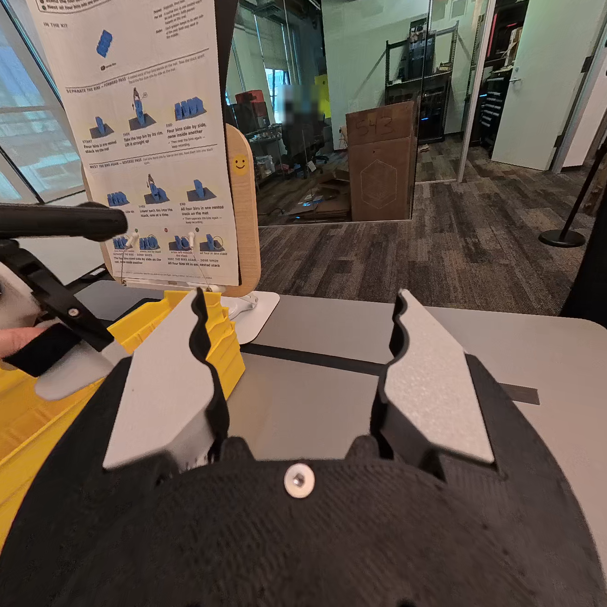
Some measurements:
What's the camera depth reading for the tabletop near 328,328 in cm? Answer: 48.4 cm
Can you tell how far the surface at 64,267 is from the camera in cm? Answer: 252.9 cm
How far from the camera would you say the wooden board near 249,229 is in cm? Answer: 35.8 cm
Camera distance of the surface at 265,200 in cm? Answer: 407.9 cm
Please estimate how far the paper sheet near 148,131 lies from the tabletop near 328,328. (in cm) Answer: 41.6 cm
What's the depth to the paper sheet near 148,131 in cm? Answer: 36.4 cm
Not the pixel distance, the real one: how far is the wooden board near 249,229 from the surface at 552,358 in cm? Answer: 46.9 cm
the depth at the surface at 552,358 in cm? Answer: 36.6 cm
